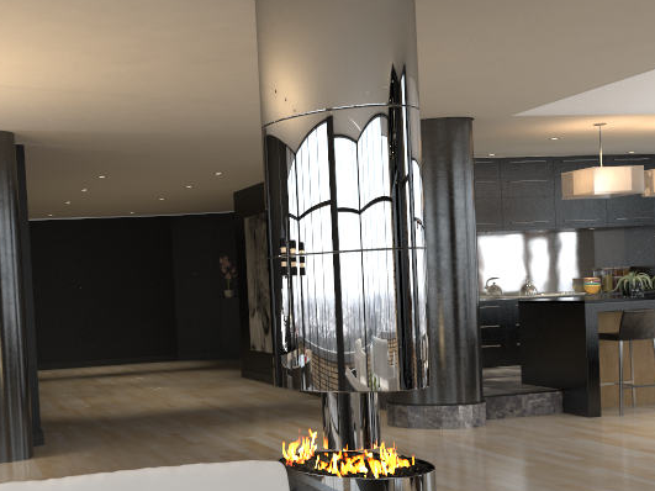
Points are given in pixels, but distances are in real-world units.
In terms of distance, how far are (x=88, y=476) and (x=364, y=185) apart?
184 cm

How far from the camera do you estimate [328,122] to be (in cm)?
463

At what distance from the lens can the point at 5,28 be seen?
18.2 feet

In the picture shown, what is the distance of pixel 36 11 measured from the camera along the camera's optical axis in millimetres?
5265

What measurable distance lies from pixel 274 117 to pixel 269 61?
25cm

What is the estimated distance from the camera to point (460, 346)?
382 inches

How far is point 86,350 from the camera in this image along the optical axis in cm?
1964

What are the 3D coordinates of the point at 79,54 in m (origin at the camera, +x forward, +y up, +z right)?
(6.27, 1.10, -1.43)

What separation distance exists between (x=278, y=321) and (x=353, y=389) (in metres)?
0.54

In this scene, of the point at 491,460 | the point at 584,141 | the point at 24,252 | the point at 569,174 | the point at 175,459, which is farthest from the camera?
the point at 584,141

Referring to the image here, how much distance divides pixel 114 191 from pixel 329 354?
10.8 m

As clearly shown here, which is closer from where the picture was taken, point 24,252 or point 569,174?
point 24,252

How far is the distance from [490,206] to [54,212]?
8043 millimetres

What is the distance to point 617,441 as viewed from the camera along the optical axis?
8.65m

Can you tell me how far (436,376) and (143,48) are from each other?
4.62 meters

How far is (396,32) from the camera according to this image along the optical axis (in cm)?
463

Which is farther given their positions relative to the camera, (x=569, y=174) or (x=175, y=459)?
(x=569, y=174)

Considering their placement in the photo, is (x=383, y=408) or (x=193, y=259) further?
(x=193, y=259)

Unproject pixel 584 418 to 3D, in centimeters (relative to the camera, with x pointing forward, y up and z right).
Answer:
(1001, -158, 231)

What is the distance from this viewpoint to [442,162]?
976 cm

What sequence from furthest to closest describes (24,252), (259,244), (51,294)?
(51,294)
(259,244)
(24,252)

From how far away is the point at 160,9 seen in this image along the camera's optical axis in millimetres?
5395

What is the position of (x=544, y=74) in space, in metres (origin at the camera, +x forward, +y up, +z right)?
(7.96, 1.19, 1.51)
